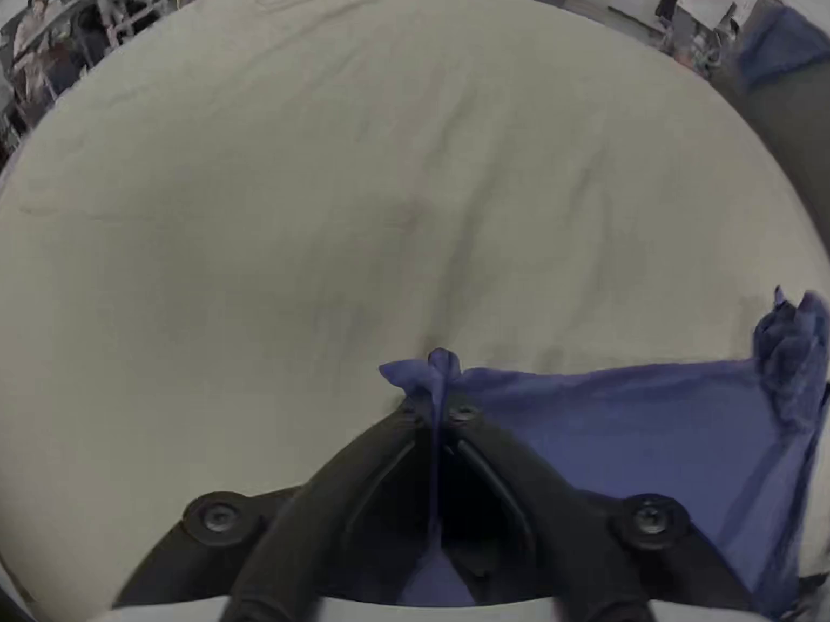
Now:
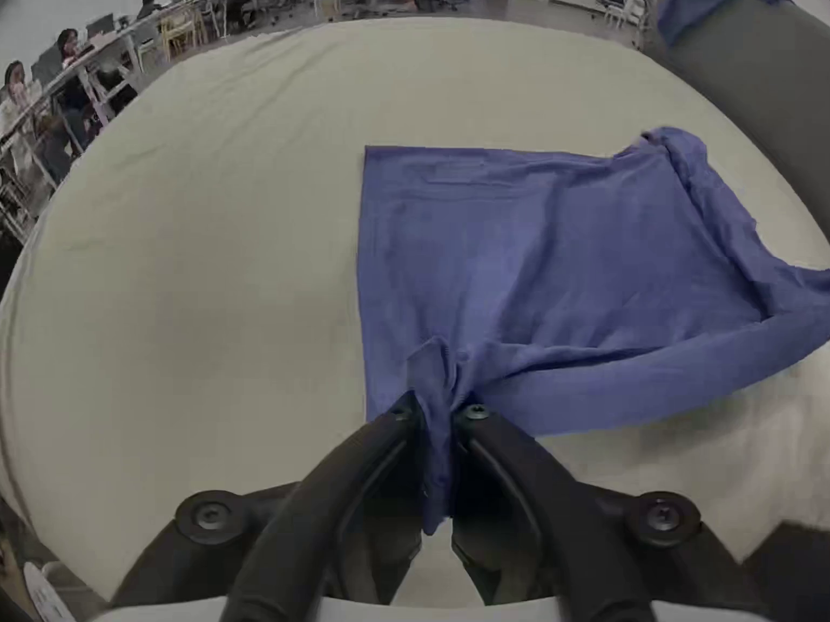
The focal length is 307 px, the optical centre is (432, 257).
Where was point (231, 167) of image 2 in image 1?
[202, 134]
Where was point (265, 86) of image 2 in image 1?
[284, 28]
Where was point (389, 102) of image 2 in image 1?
[444, 76]
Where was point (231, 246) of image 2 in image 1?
[167, 275]
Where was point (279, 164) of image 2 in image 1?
[266, 142]
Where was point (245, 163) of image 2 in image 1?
[221, 130]
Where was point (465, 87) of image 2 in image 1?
[545, 79]
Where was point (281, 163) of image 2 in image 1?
[268, 140]
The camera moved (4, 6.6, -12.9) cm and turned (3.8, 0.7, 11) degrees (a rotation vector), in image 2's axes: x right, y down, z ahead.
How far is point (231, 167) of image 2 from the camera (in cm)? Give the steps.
In image 1: (202, 134)
Lens distortion: too large to triangulate
Estimated depth ≈ 34.8 cm
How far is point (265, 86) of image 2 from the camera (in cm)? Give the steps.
In image 1: (284, 28)
Lens distortion: too large to triangulate
Estimated depth ≈ 50.5 cm
